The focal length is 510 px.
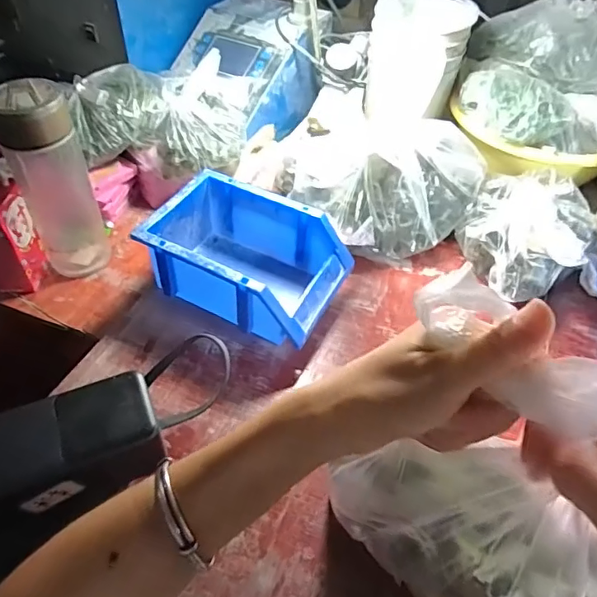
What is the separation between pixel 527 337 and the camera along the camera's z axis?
212 millimetres

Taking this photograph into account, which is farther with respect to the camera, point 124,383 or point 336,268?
point 336,268

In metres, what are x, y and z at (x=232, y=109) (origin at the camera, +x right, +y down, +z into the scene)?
(-0.087, -0.248, 0.648)

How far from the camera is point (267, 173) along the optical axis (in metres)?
0.67

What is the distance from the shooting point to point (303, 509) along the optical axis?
380 millimetres

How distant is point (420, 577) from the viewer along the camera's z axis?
28.5cm

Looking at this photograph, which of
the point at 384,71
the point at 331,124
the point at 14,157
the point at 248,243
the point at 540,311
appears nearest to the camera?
the point at 540,311

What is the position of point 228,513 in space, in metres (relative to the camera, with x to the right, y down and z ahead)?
(-0.035, 0.106, 0.252)

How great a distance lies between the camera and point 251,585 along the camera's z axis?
34.5 centimetres

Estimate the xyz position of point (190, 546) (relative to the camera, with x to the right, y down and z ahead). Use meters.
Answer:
(-0.052, 0.118, 0.244)

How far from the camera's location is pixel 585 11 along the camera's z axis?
2.069 ft

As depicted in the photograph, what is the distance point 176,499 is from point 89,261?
38.4cm

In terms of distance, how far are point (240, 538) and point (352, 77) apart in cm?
57.9

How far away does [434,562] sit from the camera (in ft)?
0.93

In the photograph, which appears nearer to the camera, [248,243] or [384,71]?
[248,243]

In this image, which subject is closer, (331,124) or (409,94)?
(409,94)

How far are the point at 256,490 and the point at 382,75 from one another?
548 millimetres

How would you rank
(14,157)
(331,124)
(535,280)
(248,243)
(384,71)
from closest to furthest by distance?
(14,157)
(535,280)
(248,243)
(384,71)
(331,124)

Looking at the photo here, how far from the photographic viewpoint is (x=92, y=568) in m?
0.24

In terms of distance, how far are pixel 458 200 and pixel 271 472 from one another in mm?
410

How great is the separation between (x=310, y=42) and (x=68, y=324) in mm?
481

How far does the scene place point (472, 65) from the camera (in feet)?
2.19

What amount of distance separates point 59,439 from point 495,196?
1.540 feet
